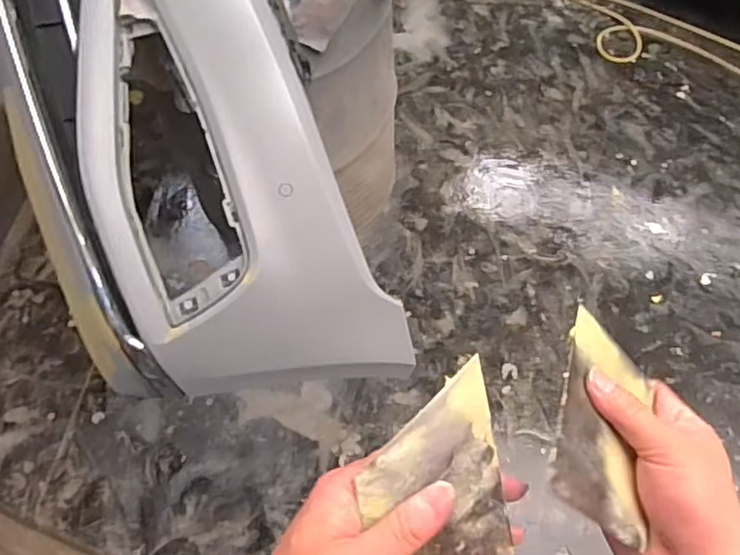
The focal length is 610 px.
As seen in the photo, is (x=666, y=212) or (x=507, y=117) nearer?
(x=666, y=212)

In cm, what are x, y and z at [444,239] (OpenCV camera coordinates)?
(21.4, -10.6, 168.5)

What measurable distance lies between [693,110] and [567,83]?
0.42m

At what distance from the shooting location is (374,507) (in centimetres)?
29.7

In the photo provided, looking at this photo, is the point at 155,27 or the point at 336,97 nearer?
the point at 155,27

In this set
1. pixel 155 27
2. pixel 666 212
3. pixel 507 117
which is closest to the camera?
pixel 155 27

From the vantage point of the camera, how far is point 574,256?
1625 mm

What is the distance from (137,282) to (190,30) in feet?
1.12

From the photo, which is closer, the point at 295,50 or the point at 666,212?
the point at 295,50

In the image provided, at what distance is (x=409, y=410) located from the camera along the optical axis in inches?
59.93

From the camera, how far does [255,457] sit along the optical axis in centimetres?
144.4

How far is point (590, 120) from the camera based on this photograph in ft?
6.13

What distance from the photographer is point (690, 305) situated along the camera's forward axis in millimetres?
1546

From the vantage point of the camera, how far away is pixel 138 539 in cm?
137.3

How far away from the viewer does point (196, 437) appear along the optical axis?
150.0 centimetres

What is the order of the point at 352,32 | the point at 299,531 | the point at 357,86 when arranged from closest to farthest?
the point at 299,531, the point at 352,32, the point at 357,86

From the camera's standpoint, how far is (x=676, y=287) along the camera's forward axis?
157.3 centimetres

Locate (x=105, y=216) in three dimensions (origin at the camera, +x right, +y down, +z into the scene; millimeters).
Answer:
(-340, -79, 853)

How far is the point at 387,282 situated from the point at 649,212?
31.19 inches

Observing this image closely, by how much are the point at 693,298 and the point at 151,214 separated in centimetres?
151.0

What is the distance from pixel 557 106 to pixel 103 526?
5.507 ft

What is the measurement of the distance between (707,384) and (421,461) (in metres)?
1.44

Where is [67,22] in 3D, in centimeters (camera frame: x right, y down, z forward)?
(-38.2, -32.8, 84.7)
